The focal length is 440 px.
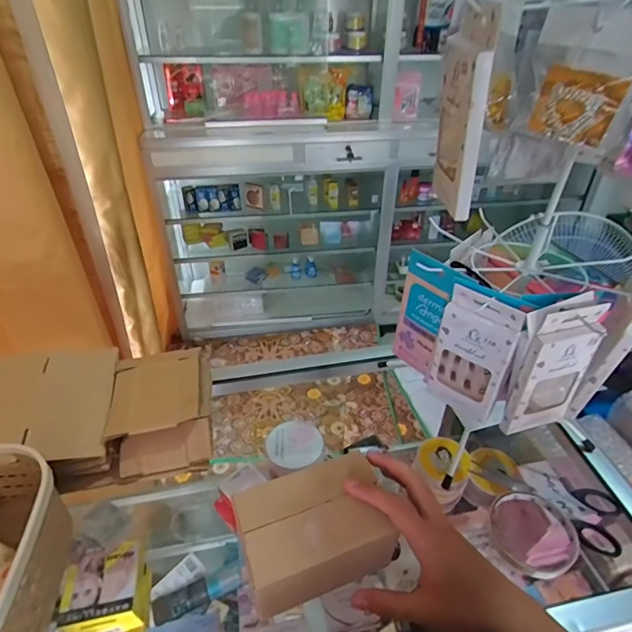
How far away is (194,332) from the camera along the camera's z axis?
79.37 inches

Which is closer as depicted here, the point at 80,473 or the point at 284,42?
the point at 80,473

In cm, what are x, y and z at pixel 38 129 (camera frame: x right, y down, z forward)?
(-48.8, -32.7, 77.1)

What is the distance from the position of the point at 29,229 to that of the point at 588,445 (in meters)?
0.861

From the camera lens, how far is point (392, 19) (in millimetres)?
1587

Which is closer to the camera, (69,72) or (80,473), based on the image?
(80,473)

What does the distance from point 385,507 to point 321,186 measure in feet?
5.271

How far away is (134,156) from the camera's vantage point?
4.578 ft

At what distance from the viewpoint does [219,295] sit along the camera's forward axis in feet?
6.574

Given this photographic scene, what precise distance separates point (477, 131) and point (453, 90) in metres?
0.040

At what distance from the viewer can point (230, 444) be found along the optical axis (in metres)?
1.694

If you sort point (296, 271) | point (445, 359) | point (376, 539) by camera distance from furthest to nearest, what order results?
point (296, 271) > point (445, 359) > point (376, 539)

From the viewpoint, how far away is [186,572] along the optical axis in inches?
31.53

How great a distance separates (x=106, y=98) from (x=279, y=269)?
995 millimetres

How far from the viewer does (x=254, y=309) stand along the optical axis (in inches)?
80.32

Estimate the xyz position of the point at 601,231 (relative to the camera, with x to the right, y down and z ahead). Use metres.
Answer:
(0.638, -0.190, 0.980)

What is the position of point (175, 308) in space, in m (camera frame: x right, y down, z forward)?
(-0.619, -0.031, 1.930)

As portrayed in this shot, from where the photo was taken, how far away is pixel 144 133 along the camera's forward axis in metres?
1.677

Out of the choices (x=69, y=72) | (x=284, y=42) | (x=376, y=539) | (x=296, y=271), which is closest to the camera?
(x=376, y=539)

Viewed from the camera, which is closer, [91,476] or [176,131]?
[91,476]

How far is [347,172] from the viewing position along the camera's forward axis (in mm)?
1737

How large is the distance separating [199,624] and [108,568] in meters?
0.148

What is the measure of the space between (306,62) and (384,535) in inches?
72.34
